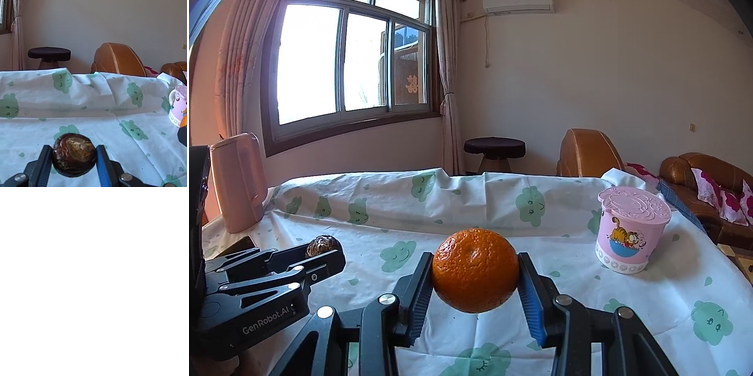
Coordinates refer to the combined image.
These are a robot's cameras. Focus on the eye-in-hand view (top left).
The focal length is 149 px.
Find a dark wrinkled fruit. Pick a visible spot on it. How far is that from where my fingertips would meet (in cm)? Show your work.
Where the fingertips would meet: at (73, 150), depth ≈ 13.1 cm
Dark wrinkled fruit: at (74, 154), depth ≈ 10.5 cm
Forward = object depth - fingertip depth = 10.5 - 13.1 = -2.6 cm
Right of the fingertips ≈ 0.1 cm
Down from the fingertips ≈ -0.3 cm
Straight-line distance = √(forward² + right² + down²) = √((-2.6)² + 0.1² + (-0.3)²) = 2.6 cm
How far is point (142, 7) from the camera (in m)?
1.743
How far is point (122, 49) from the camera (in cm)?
124.9
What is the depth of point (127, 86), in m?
0.339
